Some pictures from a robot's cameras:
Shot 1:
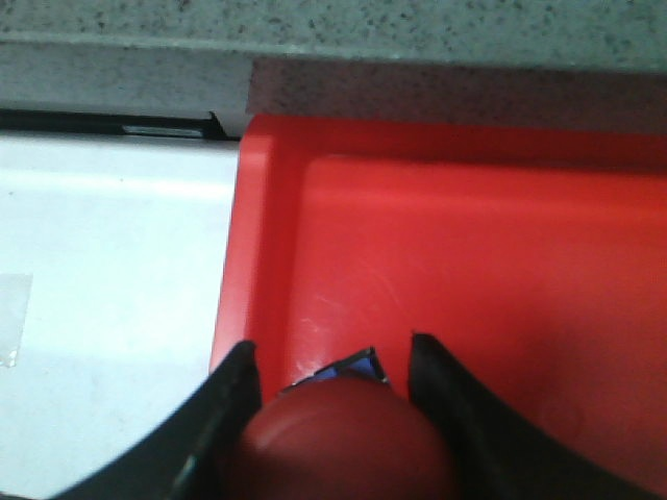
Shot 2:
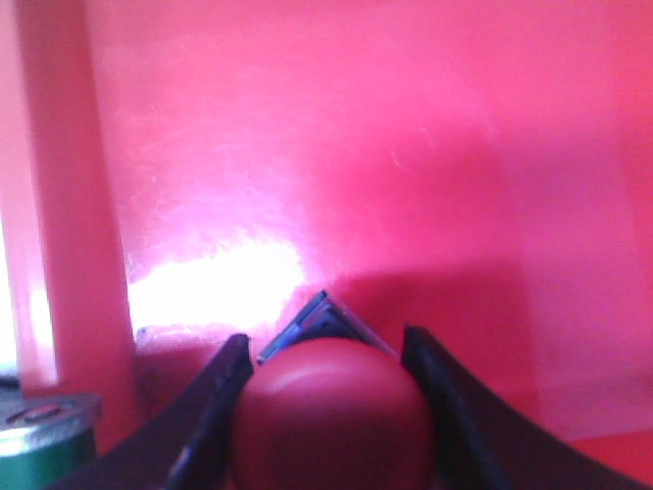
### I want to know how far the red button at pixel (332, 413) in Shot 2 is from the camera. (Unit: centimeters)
About 8.7 centimetres.

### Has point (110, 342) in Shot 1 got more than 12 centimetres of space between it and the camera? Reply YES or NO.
YES

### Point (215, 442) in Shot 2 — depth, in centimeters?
Somewhere near 8.1 centimetres.

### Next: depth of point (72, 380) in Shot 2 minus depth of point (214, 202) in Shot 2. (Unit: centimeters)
-3.0 centimetres, approximately.

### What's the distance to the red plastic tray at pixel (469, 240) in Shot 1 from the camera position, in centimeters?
Somewhere near 22.6 centimetres.

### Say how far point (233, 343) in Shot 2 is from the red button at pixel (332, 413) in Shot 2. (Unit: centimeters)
Just about 3.0 centimetres.

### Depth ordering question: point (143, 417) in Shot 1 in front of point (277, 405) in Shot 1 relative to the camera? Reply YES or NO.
NO

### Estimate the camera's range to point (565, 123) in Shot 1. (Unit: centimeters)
17.4 centimetres.

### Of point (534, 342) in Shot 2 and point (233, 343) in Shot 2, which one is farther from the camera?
The farther one is point (534, 342) in Shot 2.

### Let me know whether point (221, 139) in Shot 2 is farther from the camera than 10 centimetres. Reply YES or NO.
YES

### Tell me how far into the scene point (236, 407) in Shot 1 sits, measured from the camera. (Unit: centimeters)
8.8 centimetres or so.

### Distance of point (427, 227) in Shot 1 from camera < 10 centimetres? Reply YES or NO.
NO

